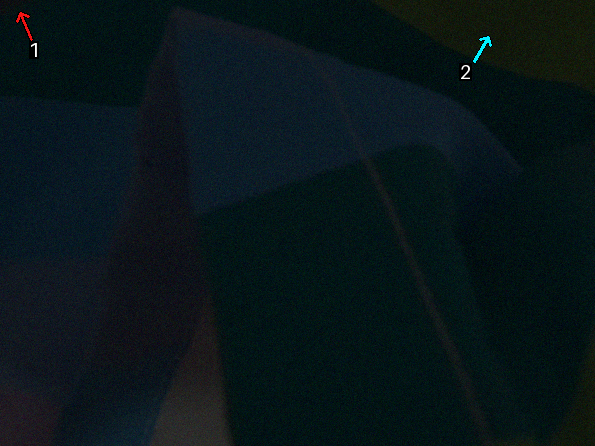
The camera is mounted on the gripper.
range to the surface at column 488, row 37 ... 0.169 m
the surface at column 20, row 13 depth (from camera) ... 0.156 m
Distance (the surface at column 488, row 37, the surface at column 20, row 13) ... 0.121 m
